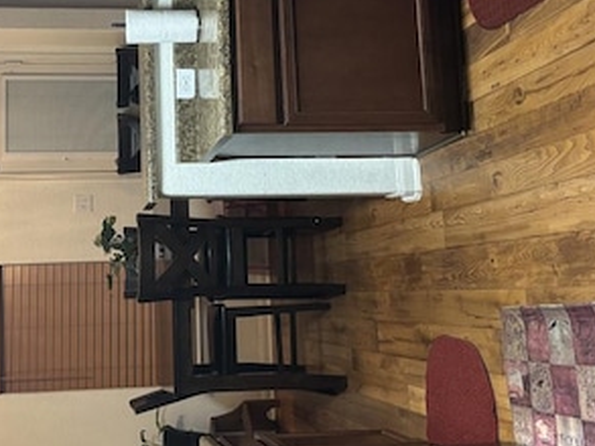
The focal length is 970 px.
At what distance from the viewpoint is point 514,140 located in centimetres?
276

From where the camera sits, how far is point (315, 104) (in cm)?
291

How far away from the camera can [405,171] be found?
137 inches

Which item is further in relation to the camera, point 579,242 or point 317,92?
point 317,92

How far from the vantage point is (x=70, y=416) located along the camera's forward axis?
5.04 metres

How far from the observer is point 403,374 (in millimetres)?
3591

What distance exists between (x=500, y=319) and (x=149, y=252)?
1542 mm

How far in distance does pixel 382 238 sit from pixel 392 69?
97cm

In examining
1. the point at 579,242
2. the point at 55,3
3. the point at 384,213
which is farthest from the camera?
the point at 55,3

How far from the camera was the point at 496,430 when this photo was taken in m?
2.85

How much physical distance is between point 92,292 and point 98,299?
0.05 metres

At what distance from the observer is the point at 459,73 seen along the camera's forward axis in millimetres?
3010

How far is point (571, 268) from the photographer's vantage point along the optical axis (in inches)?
97.7

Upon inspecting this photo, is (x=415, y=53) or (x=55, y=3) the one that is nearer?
(x=415, y=53)

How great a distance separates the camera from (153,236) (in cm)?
384

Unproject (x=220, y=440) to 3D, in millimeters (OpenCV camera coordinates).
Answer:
(-254, 701, 3195)

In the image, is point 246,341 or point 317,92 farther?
point 246,341

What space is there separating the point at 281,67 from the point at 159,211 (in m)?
2.05

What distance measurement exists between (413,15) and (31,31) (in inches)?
108

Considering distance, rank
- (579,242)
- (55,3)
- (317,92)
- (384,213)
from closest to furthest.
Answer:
(579,242) → (317,92) → (384,213) → (55,3)

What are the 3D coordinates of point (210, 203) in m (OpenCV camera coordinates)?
(-0.47, -0.10, 5.18)

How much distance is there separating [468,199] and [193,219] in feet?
4.27

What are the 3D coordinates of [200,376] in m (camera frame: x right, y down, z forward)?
(-0.40, 0.61, 3.95)
